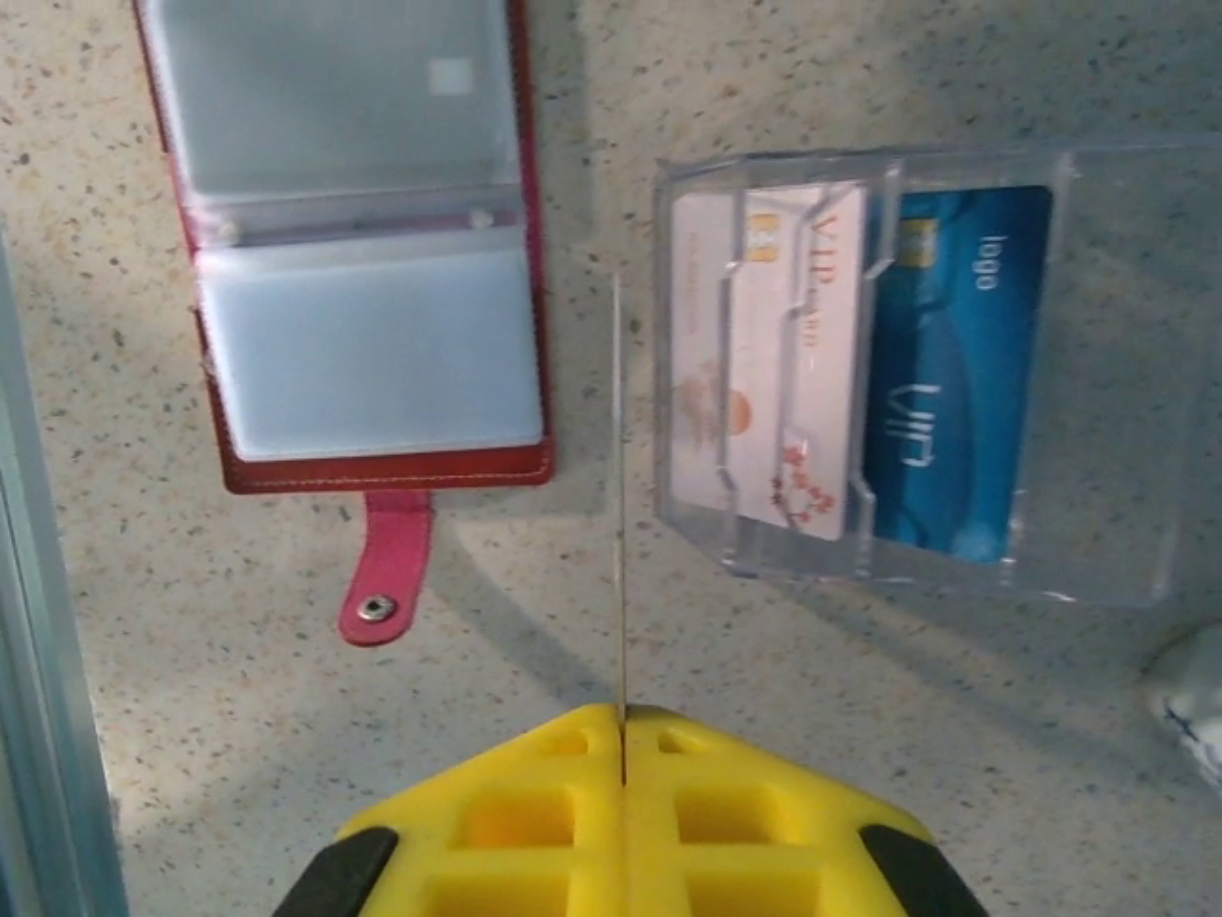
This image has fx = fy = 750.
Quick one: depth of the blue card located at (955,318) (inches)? 6.8 in.
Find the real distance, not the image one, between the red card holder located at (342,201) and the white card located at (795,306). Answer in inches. 5.0 in.
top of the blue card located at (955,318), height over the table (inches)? 2.3 in.
